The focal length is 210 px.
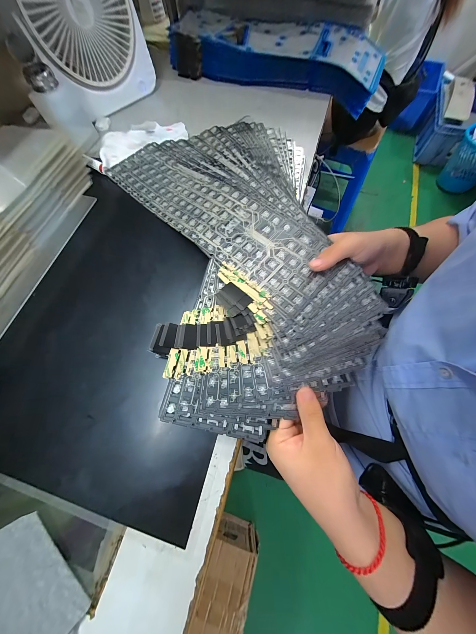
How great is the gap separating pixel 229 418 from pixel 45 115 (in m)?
0.571

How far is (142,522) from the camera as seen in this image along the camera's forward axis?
0.674 feet

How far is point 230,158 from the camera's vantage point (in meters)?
0.344

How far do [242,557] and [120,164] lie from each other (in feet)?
3.732

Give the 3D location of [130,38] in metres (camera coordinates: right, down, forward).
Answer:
(-0.195, -0.508, 0.381)

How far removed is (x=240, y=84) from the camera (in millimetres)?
469

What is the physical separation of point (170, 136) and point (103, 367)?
437 mm

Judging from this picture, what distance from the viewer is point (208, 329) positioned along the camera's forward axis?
0.242 meters

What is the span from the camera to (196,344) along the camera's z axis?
0.233 meters

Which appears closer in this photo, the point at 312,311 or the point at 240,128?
the point at 312,311

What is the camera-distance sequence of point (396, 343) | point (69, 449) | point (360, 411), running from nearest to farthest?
point (69, 449), point (396, 343), point (360, 411)

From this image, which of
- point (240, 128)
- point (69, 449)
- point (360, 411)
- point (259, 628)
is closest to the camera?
point (69, 449)

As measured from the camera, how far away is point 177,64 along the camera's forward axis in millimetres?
474

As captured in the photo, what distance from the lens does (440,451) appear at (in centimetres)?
19.6

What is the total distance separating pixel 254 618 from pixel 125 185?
1.515 meters

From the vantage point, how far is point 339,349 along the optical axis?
233 millimetres

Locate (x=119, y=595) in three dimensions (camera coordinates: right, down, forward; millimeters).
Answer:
(-108, 253, 190)

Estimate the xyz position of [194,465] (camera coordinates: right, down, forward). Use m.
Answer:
(-0.046, 0.157, 0.221)

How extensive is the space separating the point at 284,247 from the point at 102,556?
38.2 cm

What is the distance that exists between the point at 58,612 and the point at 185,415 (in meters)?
0.189

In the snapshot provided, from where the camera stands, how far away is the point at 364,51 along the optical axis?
1.396 feet

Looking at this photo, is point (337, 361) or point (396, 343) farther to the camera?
point (396, 343)

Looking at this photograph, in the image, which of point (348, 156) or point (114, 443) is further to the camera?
point (348, 156)
